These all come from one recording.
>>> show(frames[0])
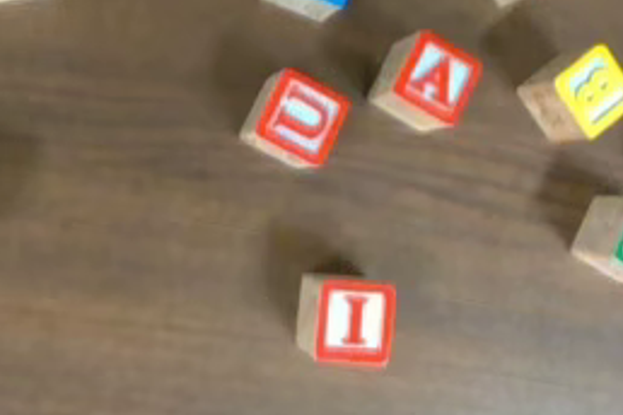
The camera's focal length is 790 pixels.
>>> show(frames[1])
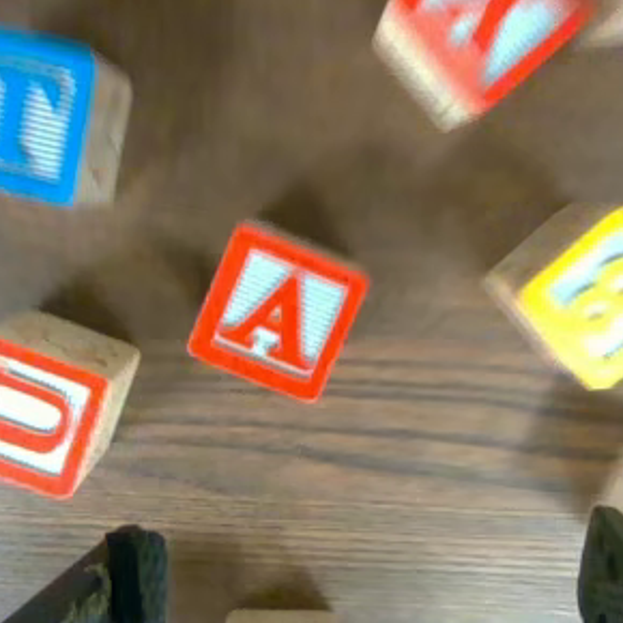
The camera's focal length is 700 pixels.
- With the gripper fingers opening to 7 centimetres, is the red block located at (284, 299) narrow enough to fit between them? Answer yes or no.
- yes
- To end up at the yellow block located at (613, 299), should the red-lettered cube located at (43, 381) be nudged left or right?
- right
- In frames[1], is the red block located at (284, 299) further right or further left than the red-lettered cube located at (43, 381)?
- right
